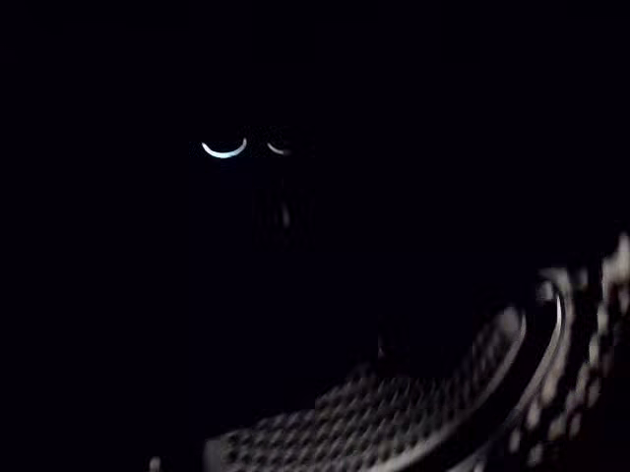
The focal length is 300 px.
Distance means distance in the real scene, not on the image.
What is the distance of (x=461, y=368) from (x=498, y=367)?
40mm

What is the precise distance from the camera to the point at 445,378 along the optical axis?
1.109ft

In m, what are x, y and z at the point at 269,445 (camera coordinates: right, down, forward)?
(-0.059, 0.225, 0.330)

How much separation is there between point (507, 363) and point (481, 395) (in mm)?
46

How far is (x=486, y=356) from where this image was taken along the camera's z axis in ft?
1.087

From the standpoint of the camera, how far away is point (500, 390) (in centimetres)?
32.2

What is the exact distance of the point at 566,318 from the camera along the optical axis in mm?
312

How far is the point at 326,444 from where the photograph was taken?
33.2cm

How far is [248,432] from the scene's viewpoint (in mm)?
328

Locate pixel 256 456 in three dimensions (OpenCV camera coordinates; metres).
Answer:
(-0.072, 0.233, 0.324)

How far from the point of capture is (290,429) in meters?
0.338

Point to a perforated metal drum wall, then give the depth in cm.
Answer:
[413, 412], 33.3 cm

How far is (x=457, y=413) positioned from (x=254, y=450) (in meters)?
0.226

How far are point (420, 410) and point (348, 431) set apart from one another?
0.084 m

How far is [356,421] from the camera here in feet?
1.114
